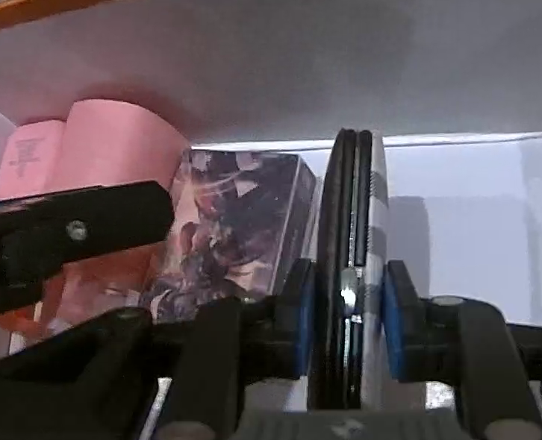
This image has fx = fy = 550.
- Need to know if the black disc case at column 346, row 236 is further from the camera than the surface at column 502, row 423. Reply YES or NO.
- YES
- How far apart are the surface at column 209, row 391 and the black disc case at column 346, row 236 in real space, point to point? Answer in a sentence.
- The estimated distance from the black disc case at column 346, row 236 to the surface at column 209, row 391 is 0.07 metres.
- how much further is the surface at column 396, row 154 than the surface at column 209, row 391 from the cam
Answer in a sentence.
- Along the optical axis, the surface at column 396, row 154 is offset behind the surface at column 209, row 391 by 0.15 metres.
